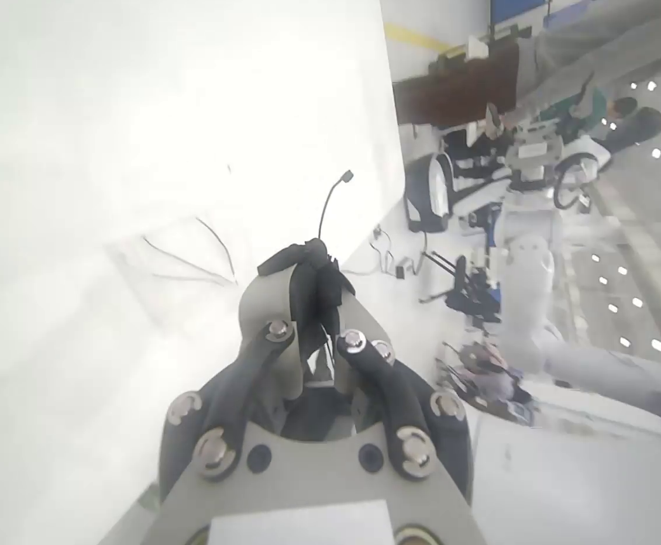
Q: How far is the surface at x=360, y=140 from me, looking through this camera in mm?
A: 505 mm
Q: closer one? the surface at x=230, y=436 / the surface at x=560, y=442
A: the surface at x=230, y=436
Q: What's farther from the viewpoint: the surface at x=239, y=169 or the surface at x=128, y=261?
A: the surface at x=239, y=169
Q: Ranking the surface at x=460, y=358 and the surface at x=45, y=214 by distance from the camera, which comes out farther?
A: the surface at x=460, y=358
